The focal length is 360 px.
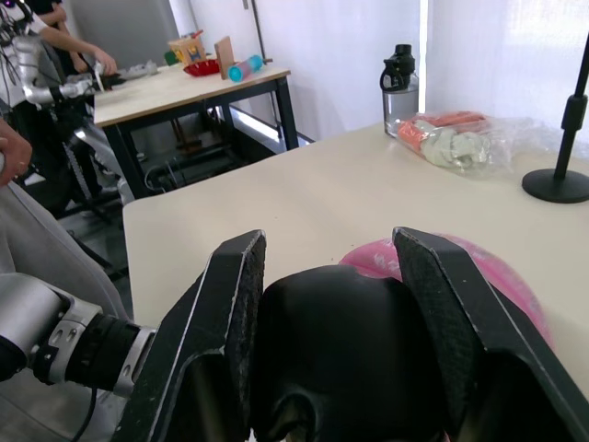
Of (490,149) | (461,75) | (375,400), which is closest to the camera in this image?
(375,400)

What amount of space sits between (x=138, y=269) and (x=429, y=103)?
81.7 centimetres

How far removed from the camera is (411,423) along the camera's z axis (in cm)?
6.0

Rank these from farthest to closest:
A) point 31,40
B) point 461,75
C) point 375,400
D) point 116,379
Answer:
point 31,40
point 461,75
point 116,379
point 375,400

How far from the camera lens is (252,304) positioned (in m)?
0.08

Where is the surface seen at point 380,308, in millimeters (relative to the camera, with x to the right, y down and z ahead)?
(18, 19, 75)

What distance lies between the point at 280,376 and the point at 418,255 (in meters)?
0.04

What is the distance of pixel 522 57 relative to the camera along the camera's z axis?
0.70 meters

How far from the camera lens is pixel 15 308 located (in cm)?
29.4

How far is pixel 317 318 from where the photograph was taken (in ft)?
0.24

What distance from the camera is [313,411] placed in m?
0.06

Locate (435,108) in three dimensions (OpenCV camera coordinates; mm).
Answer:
(371, -287, 946)

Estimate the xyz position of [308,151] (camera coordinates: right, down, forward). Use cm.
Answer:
(3.4, -15.7, 86.3)

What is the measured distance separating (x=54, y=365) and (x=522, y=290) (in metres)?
0.37

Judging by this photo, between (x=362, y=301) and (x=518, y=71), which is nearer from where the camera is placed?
(x=362, y=301)

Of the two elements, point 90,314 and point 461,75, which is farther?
point 461,75

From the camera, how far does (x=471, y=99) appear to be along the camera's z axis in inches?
33.00

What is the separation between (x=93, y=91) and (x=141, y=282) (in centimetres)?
133.0

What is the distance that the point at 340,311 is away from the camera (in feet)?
0.24

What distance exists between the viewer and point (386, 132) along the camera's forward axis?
855 millimetres

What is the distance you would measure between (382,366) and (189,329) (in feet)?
0.11

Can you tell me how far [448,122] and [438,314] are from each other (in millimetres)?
746
